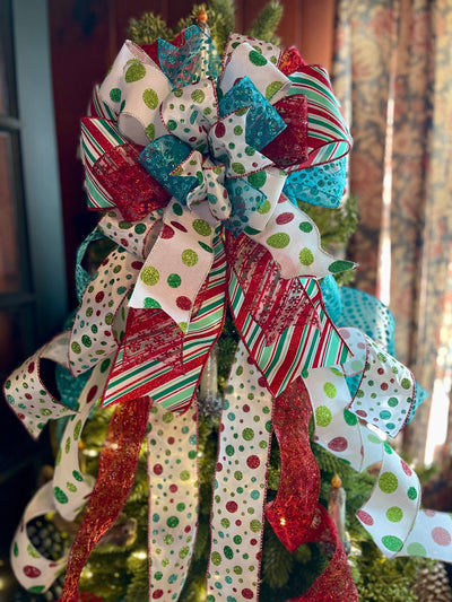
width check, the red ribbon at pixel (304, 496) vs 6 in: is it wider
Nope.
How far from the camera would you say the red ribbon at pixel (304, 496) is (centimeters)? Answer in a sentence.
The z-distance from the camera to the red ribbon at pixel (304, 496) is 74.6 cm.
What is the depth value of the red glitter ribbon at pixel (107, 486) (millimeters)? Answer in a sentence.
Looking through the camera, the red glitter ribbon at pixel (107, 486) is about 781 mm away.
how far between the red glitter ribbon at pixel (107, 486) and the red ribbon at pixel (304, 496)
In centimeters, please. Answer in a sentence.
The direct distance between the red glitter ribbon at pixel (107, 486) and the red ribbon at pixel (304, 496) works out to 24.2 cm.
